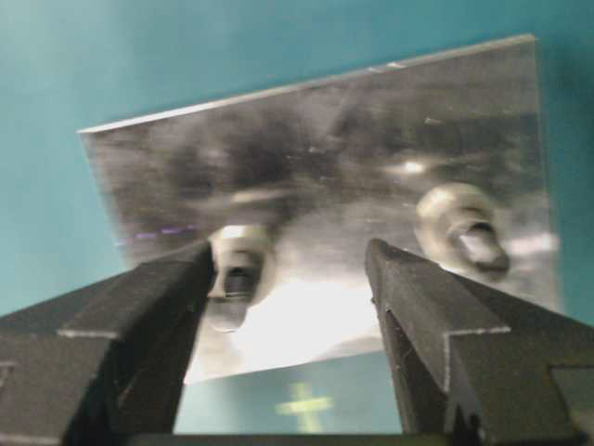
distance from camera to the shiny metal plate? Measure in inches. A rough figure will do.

8 in.

